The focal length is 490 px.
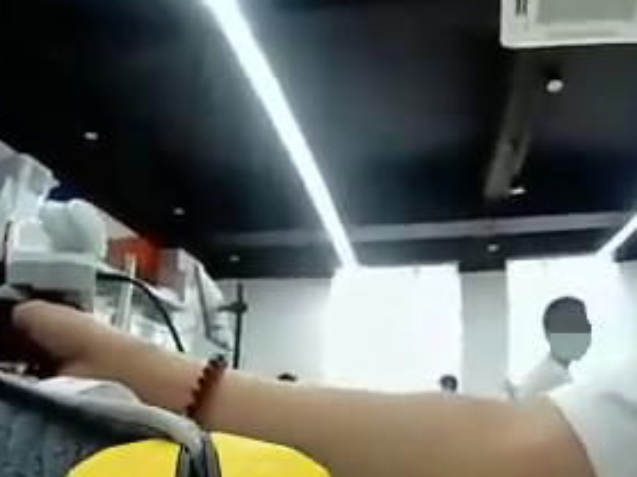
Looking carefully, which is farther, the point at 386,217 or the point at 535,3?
the point at 386,217

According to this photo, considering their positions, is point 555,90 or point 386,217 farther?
point 386,217

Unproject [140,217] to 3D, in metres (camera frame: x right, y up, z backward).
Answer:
(-1.748, 0.202, -4.533)

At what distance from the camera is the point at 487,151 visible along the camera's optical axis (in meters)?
3.62

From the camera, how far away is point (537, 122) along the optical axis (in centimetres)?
317.5

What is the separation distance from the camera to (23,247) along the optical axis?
0.29 meters

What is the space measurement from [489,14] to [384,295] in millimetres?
3751

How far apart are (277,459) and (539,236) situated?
5.82 meters

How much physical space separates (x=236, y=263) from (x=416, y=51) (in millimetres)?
3667

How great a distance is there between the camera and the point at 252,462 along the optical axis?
0.312 ft

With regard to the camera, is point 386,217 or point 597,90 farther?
point 386,217

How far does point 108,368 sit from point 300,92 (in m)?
2.85

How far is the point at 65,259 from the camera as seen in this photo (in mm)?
300

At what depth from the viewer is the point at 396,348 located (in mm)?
5284

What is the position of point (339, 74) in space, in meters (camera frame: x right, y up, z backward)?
(0.154, 0.972, -2.790)

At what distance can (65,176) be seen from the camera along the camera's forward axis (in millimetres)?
3705

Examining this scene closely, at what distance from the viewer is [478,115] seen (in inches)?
124.58
